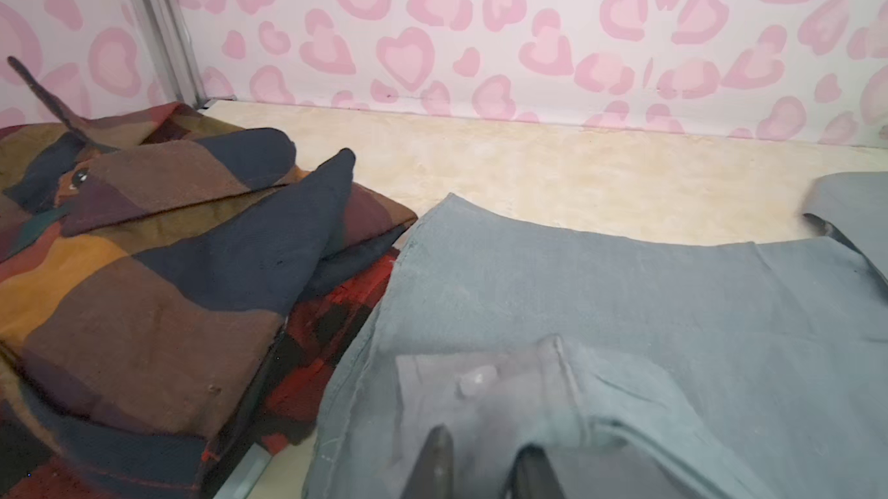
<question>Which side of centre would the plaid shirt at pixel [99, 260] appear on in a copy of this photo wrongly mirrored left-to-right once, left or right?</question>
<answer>right</answer>
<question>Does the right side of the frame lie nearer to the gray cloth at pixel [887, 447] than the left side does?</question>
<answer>yes</answer>
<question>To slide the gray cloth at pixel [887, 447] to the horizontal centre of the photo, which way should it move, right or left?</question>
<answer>left</answer>
